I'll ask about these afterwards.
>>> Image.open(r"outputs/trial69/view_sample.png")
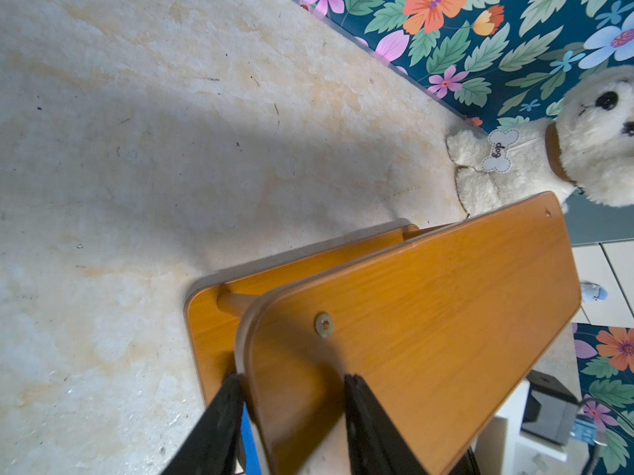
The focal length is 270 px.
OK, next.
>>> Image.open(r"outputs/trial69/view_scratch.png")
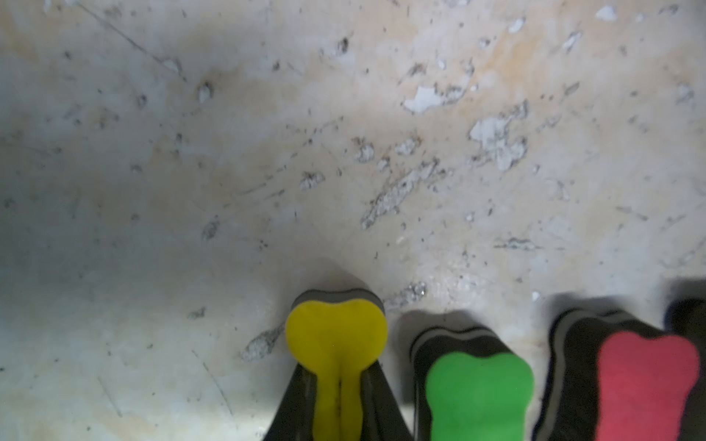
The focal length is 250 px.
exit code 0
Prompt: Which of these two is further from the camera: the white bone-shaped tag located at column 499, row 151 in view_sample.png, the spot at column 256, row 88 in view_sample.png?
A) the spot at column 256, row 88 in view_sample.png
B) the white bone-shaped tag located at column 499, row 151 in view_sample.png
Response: B)

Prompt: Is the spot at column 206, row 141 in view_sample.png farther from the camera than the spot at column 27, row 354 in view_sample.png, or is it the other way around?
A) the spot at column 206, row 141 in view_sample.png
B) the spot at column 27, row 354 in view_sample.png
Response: A)

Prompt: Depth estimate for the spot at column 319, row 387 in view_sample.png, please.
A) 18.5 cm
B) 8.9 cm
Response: B)

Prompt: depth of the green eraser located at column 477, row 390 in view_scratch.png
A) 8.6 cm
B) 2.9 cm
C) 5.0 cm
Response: A)

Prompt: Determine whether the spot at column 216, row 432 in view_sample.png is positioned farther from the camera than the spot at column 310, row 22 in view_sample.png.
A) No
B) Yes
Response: A)

